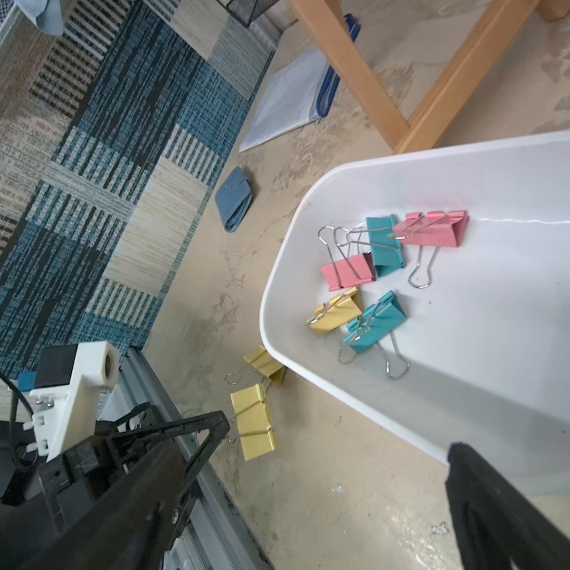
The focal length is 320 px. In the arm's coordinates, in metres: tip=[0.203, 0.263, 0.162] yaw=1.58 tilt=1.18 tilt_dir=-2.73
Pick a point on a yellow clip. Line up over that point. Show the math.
Yellow clip: pixel (338, 311)
Going straight down, the gripper lands at: (488, 480)
Offset right in the image ≈ -0.089 m
Offset up in the image ≈ 0.126 m
Image right, in the arm's axes = (cos(yaw), sin(yaw)) = (cos(1.58), sin(1.58)) = (-0.009, 1.000)
Image up, in the arm's axes = (-sin(yaw), cos(yaw)) = (-1.000, -0.009)
Move = offset right · image right + offset up · image up = -0.089 · (-0.009, 1.000) + 0.126 · (-1.000, -0.009) = (-0.125, -0.090) m
Goal = tip + move = (0.203, 0.263) + (-0.125, -0.090) = (0.078, 0.173) m
Distance to move = √((-0.125)² + (-0.090)²) = 0.154 m
Lined up before moving (within 0.02 m)? 0.154 ≥ 0.02, so no
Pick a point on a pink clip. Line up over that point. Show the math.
Pink clip: pixel (436, 228)
Going straight down, the gripper lands at: (488, 480)
Offset right in the image ≈ 0.012 m (as if seen from straight overhead; perspective puts the point's pixel left of the landing spot)
Offset up in the image ≈ 0.156 m
Image right, in the arm's axes = (cos(yaw), sin(yaw)) = (cos(1.58), sin(1.58)) = (-0.009, 1.000)
Image up, in the arm's axes = (-sin(yaw), cos(yaw)) = (-1.000, -0.009)
Move = offset right · image right + offset up · image up = 0.012 · (-0.009, 1.000) + 0.156 · (-1.000, -0.009) = (-0.156, 0.011) m
Goal = tip + move = (0.203, 0.263) + (-0.156, 0.011) = (0.047, 0.274) m
Distance to move = √((-0.156)² + 0.011²) = 0.156 m
Lined up before moving (within 0.02 m)? 0.156 ≥ 0.02, so no
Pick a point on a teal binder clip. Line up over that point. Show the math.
Teal binder clip: pixel (382, 317)
Going straight down, the gripper lands at: (488, 480)
Offset right in the image ≈ -0.046 m
Offset up in the image ≈ 0.106 m
Image right, in the arm's axes = (cos(yaw), sin(yaw)) = (cos(1.58), sin(1.58)) = (-0.009, 1.000)
Image up, in the arm's axes = (-sin(yaw), cos(yaw)) = (-1.000, -0.009)
Move = offset right · image right + offset up · image up = -0.046 · (-0.009, 1.000) + 0.106 · (-1.000, -0.009) = (-0.106, -0.047) m
Goal = tip + move = (0.203, 0.263) + (-0.106, -0.047) = (0.097, 0.216) m
Distance to move = √((-0.106)² + (-0.047)²) = 0.116 m
Lined up before moving (within 0.02 m)? 0.116 ≥ 0.02, so no
